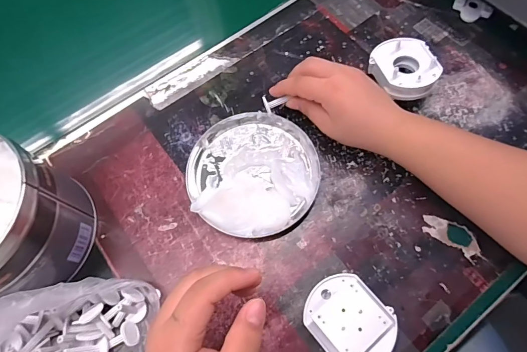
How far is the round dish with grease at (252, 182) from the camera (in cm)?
34.3
